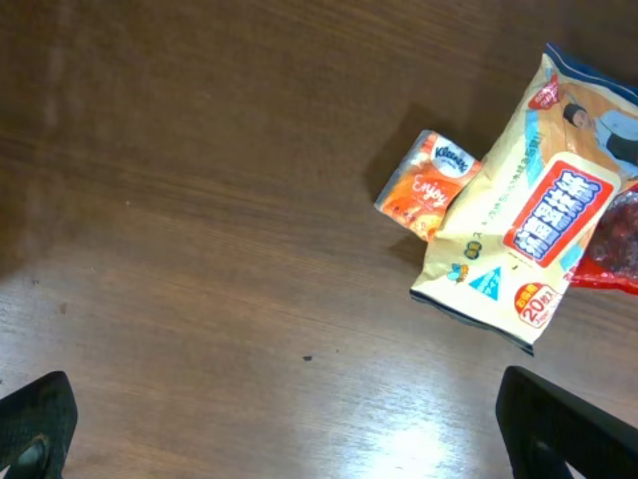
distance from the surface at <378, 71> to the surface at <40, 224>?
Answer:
30.1 centimetres.
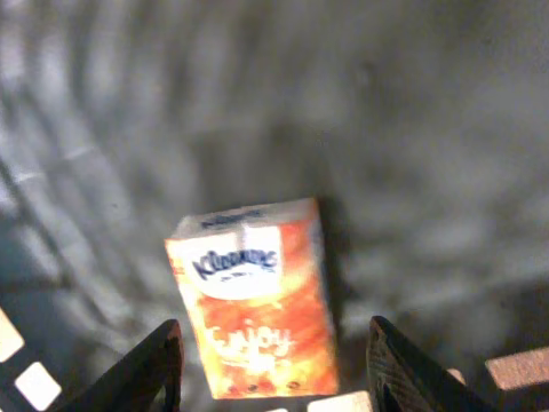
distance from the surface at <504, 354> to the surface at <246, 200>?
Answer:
11.4 centimetres.
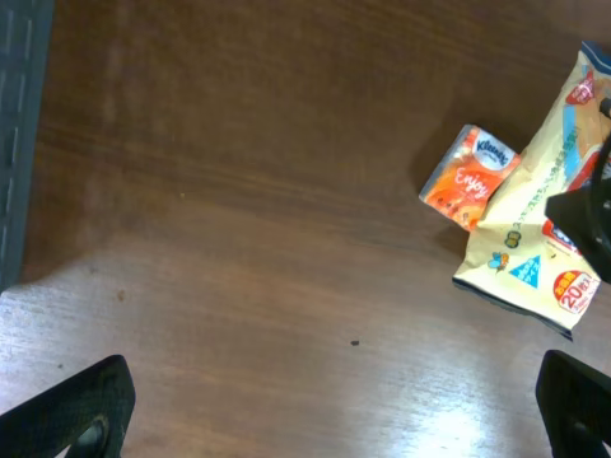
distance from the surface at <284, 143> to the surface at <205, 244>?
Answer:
11.3 centimetres.
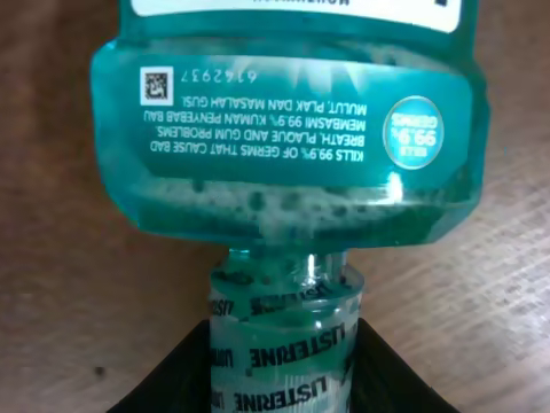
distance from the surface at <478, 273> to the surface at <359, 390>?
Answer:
5.4 centimetres.
